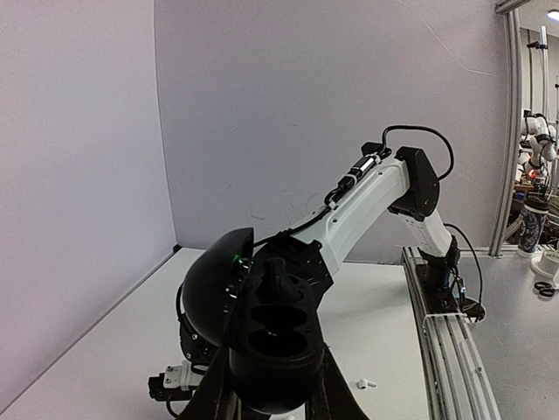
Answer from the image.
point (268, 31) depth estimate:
0.716 meters.
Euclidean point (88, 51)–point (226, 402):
0.758 meters.
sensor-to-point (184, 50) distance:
0.786 meters.
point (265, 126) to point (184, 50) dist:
0.345 meters.
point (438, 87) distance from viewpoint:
0.657 meters.
